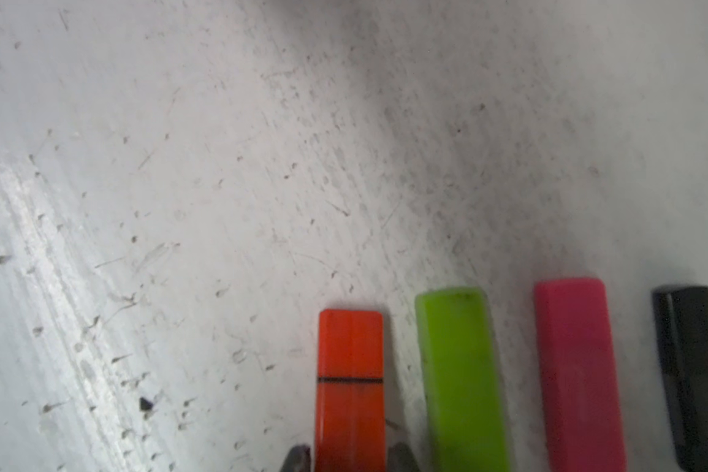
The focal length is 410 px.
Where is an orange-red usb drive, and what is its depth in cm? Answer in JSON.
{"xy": [350, 351], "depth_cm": 10.4}
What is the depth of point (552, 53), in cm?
13.5
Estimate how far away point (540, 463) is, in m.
0.119
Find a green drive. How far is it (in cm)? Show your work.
Location: (464, 407)
Endpoints: (428, 414), (503, 405)
Size in the image = sqrt((503 - 428)^2 + (414 - 405)^2) = 76 px
Actual size ≈ 2.0 cm
Distance from the camera = focal length * actual size / size in the image = 410 * 2.0 / 76 = 10.8 cm
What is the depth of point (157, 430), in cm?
10.6
